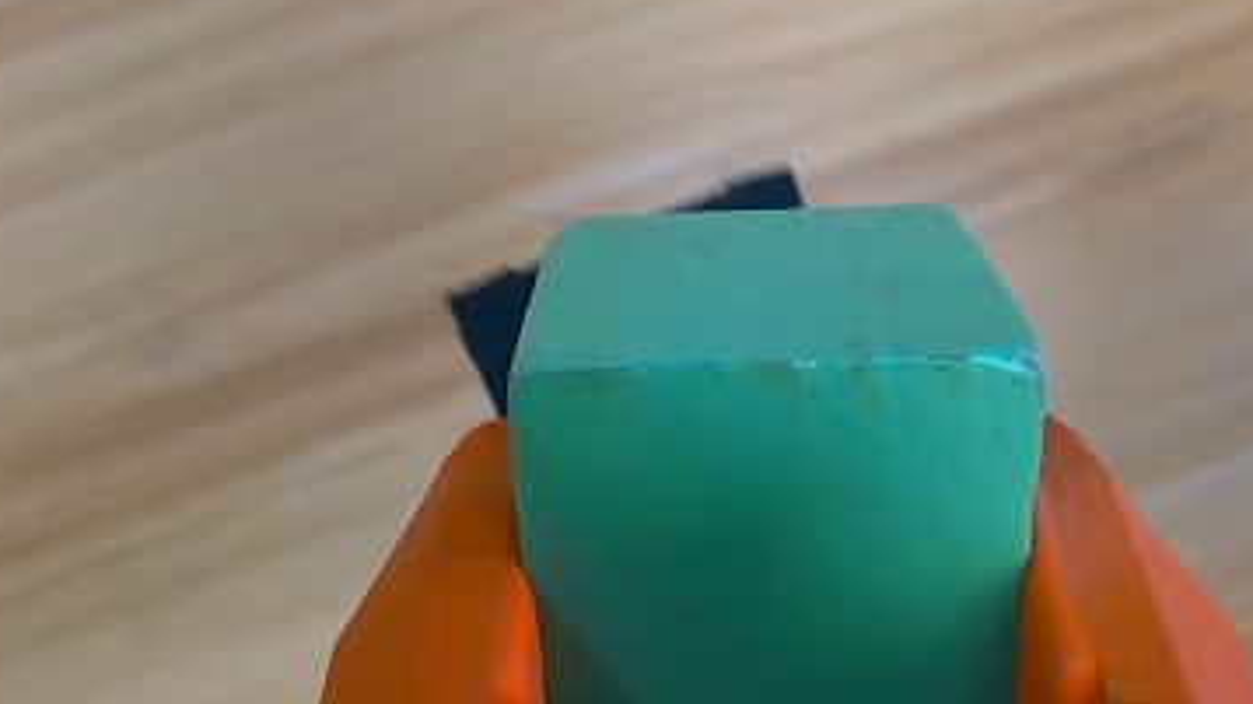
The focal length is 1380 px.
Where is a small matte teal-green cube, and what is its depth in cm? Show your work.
Pixel: (782, 415)
Edge pixels: (518, 510), (1032, 494)
Apparent span = √((1032 - 518)² + (510 - 494)²) = 514 px
Physical span ≈ 4.2 cm
Distance = focal length × physical span / apparent span = 1380 × 4.2 / 514 = 11.3 cm
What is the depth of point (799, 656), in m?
0.117
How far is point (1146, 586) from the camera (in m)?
0.107
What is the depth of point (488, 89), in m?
0.376
